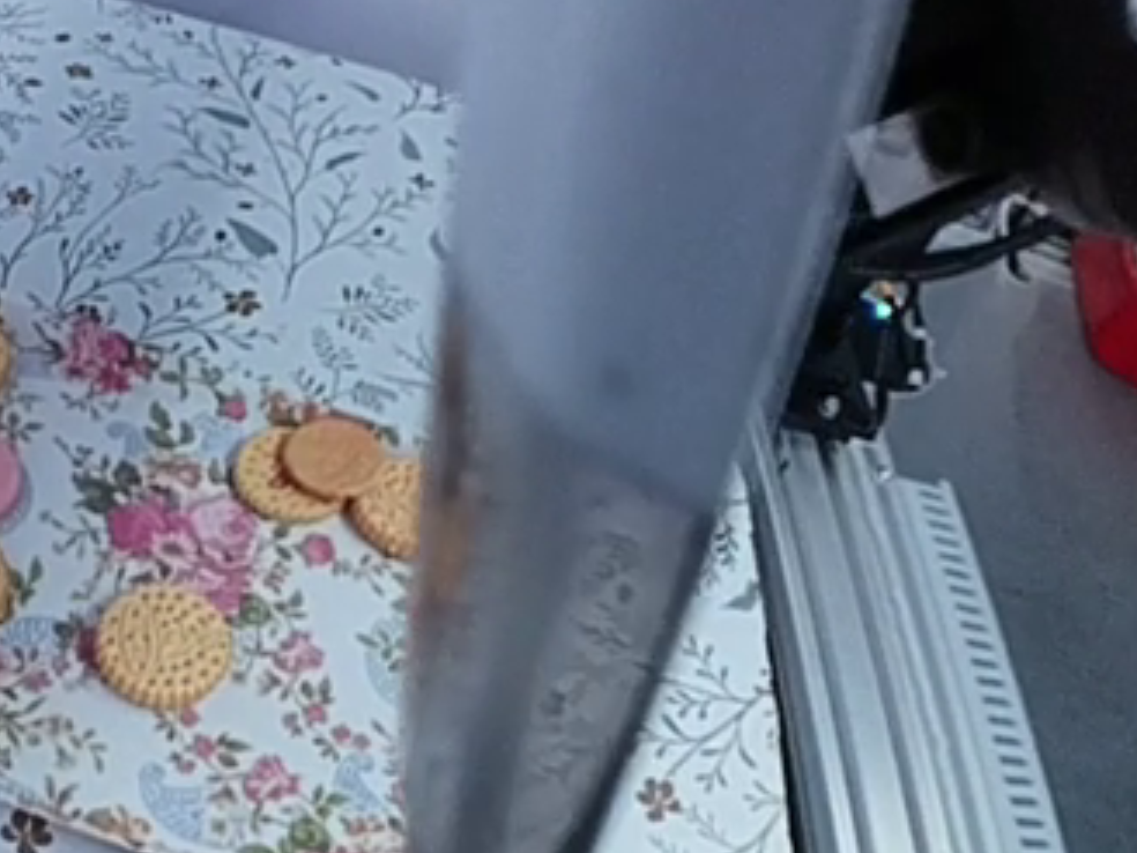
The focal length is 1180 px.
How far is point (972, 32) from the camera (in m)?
0.097
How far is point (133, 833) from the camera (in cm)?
34.7
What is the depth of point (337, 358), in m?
0.541
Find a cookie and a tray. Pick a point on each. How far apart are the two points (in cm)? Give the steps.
Cookie: at (161, 643), depth: about 38.8 cm
Tray: at (261, 788), depth: about 37.3 cm
Gap across the image: about 5.8 cm
Depth gap = 38.8 - 37.3 = 1.5 cm
Total distance = sqrt(gap across the image^2 + depth gap^2) = sqrt(5.8^2 + 1.5^2) = 6.0 cm
